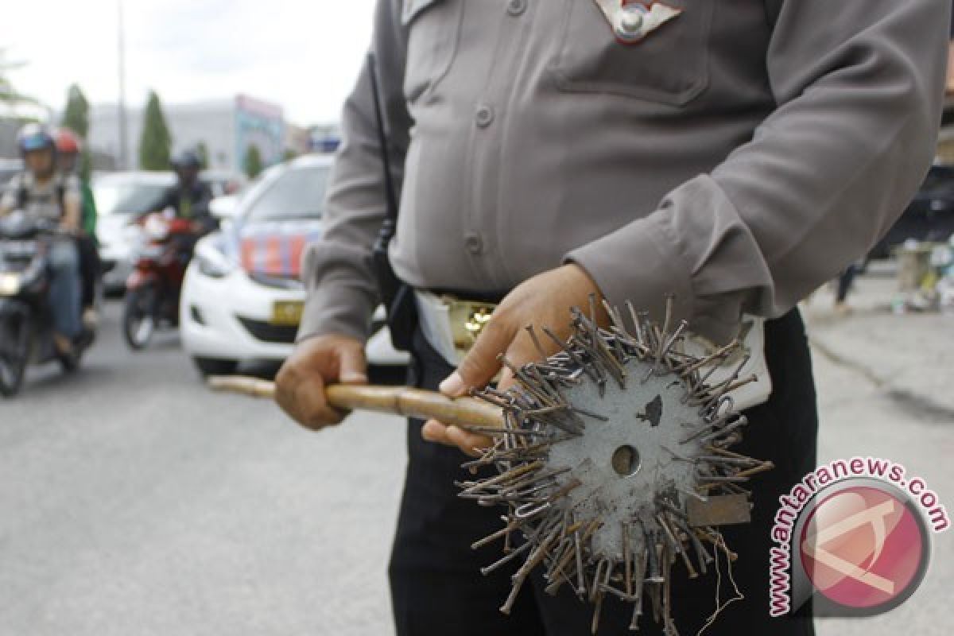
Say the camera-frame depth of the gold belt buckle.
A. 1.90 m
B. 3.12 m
A

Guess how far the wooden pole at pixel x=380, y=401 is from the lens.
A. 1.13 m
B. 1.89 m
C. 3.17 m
B

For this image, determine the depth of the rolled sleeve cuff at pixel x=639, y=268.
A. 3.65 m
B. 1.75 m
B

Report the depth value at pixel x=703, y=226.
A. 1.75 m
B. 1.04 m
A

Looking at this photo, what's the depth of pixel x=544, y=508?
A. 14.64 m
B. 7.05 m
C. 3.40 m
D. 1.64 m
D

